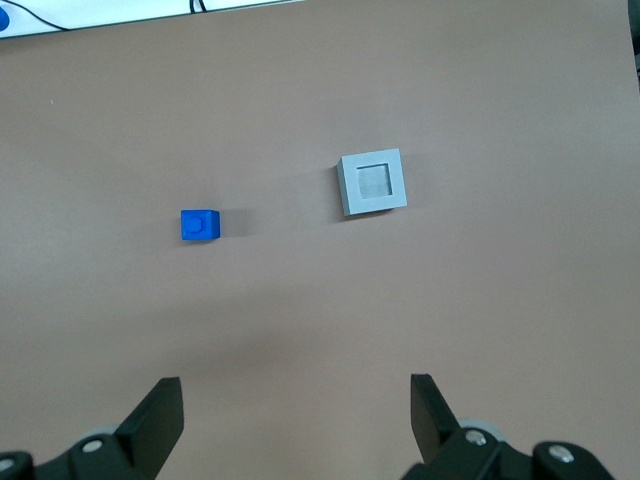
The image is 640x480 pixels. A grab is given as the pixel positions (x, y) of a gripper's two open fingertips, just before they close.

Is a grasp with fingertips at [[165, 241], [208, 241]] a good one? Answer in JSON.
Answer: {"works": false, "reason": "finger_hits_object"}

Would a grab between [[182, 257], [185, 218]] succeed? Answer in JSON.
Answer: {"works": false, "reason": "finger_hits_object"}

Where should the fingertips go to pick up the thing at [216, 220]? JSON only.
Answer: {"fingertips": [[179, 225], [222, 225]]}

